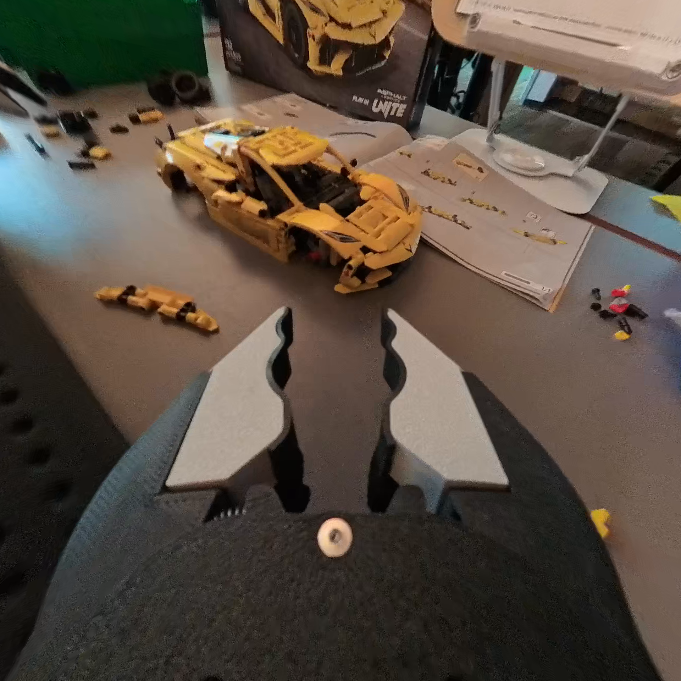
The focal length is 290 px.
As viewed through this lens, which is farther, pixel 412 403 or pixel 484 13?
pixel 484 13

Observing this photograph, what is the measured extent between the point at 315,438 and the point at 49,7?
0.65m

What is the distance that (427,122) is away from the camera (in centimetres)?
50.3

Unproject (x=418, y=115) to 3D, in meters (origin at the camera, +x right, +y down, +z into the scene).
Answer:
(0.130, -0.376, 0.478)

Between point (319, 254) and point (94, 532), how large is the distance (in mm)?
223

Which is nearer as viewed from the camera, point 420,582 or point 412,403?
point 420,582

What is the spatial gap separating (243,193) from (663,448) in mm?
364

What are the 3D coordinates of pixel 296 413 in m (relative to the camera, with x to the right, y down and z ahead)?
(-0.028, 0.046, 0.182)

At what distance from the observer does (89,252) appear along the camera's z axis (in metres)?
0.25

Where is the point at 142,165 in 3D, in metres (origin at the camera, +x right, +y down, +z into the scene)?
(-0.232, -0.206, 0.336)

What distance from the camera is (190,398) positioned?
0.08m

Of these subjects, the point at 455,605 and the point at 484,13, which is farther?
the point at 484,13

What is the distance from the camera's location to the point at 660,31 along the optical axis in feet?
0.81

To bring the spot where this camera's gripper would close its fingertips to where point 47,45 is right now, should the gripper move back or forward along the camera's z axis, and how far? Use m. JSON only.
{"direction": "forward", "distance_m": 0.244}

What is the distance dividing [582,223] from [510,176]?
0.12m

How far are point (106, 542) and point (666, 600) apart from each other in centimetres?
24.6

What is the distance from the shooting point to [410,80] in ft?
1.37

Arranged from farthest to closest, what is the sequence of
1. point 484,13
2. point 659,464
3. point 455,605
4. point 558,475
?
point 484,13 → point 659,464 → point 558,475 → point 455,605

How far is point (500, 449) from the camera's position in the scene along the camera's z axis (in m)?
0.07

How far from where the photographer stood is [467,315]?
24.5 cm

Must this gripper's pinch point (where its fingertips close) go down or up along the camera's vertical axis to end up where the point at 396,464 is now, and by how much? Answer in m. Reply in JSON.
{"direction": "down", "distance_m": 0.046}

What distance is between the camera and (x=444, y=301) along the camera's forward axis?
0.25m

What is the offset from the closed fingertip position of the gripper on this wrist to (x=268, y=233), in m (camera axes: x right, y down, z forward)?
(-0.061, -0.078, 0.095)

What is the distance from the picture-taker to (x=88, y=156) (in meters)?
0.34

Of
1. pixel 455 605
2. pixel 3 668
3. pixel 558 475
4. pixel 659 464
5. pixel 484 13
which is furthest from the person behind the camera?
pixel 484 13

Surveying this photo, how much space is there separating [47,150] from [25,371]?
0.34 m

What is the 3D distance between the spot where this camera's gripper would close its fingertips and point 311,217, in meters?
0.11
